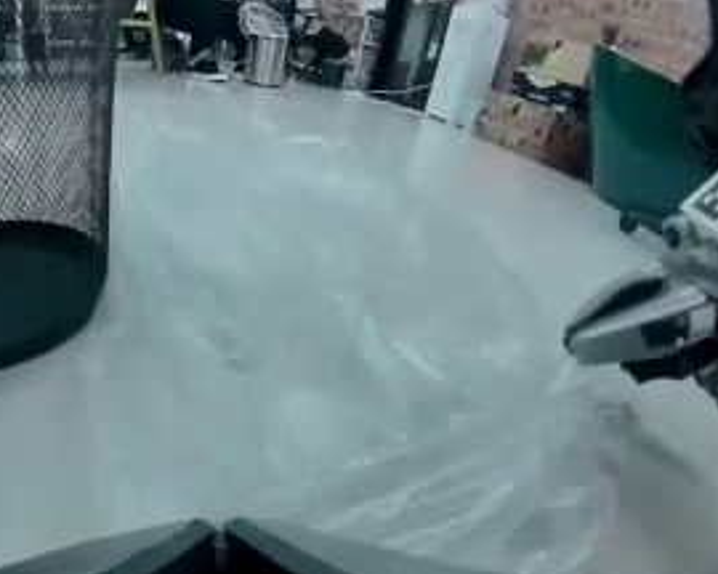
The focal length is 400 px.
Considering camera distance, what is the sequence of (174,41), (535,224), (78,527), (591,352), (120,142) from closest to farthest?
(78,527) < (591,352) < (120,142) < (535,224) < (174,41)

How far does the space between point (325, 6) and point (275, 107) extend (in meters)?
3.014

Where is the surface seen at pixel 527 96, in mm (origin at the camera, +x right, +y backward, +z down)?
(1031, -2368, -1109)

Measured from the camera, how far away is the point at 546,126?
2273 millimetres

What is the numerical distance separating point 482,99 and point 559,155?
91.1cm

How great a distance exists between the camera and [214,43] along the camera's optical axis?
2.114 meters

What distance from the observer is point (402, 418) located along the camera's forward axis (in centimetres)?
26.0

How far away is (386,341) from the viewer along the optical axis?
32.0cm

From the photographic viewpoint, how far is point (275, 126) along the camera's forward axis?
1.050m

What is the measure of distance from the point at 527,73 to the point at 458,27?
721mm

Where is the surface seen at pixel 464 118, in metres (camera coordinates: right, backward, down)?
(0.788, -2.941, -1.204)

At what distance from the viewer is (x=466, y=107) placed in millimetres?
2908

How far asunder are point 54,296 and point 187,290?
102 mm

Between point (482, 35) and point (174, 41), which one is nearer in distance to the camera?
point (174, 41)

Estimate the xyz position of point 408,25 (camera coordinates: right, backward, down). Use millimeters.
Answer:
(524, -3305, -2223)

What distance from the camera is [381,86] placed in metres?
3.671

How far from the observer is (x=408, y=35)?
3342 millimetres

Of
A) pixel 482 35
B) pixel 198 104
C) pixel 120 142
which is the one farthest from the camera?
pixel 482 35

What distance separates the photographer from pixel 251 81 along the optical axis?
2300mm

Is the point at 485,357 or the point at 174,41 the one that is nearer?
the point at 485,357

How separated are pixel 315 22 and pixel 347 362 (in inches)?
169.44

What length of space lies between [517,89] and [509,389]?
8.570ft

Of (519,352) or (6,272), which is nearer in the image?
(6,272)
